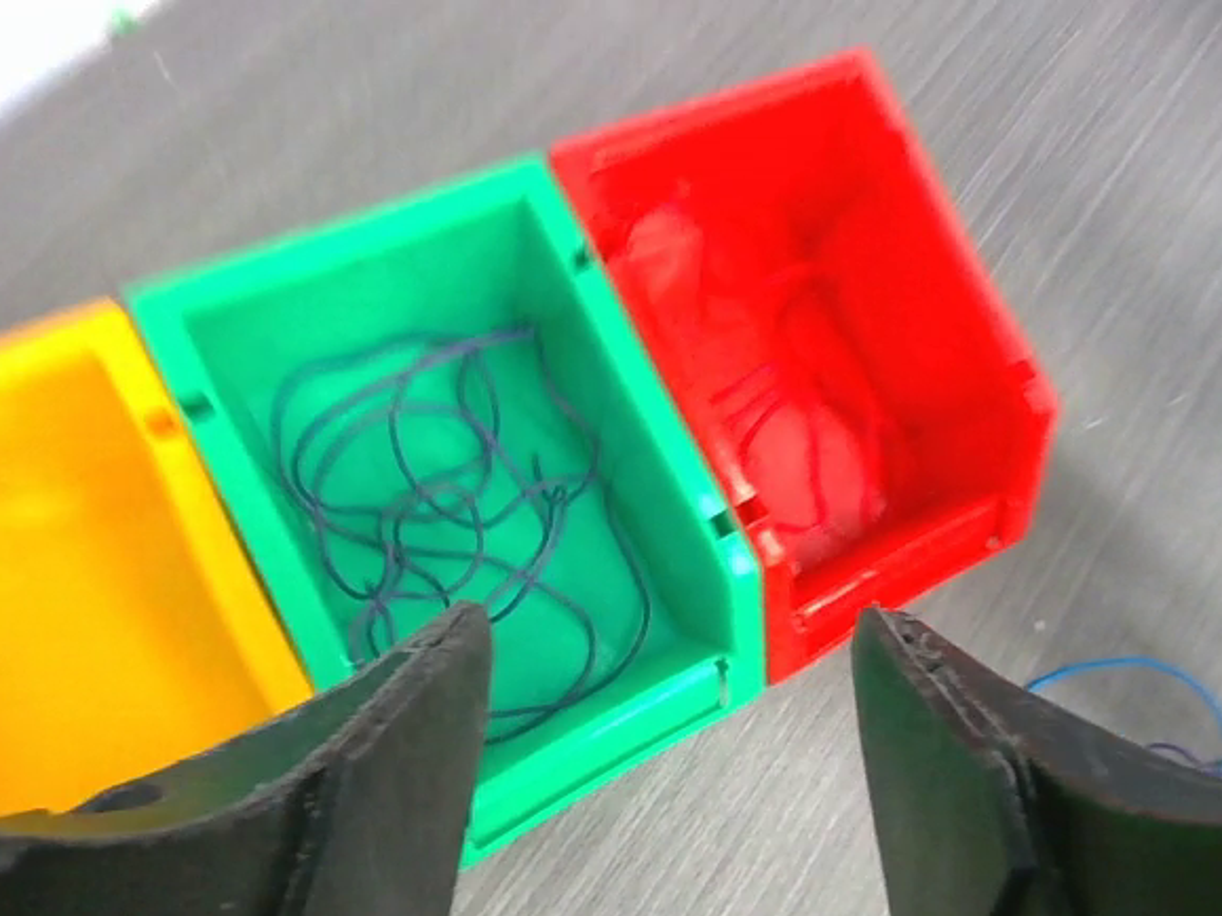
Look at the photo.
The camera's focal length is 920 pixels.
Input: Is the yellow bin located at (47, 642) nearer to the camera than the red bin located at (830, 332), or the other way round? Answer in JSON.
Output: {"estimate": "yellow bin"}
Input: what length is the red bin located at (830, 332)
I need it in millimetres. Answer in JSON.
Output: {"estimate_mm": 182}
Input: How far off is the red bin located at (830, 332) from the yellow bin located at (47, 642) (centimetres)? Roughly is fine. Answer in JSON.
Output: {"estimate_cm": 29}
